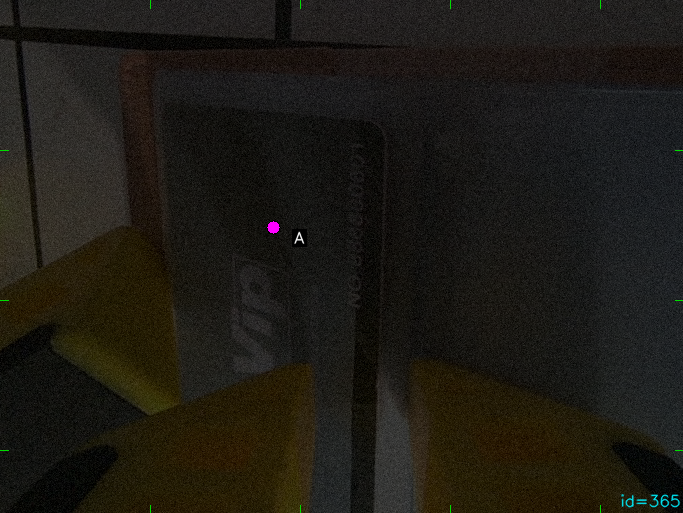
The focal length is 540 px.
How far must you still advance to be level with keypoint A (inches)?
0.6
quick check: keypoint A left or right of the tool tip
left
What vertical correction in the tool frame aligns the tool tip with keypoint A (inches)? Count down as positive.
-0.9
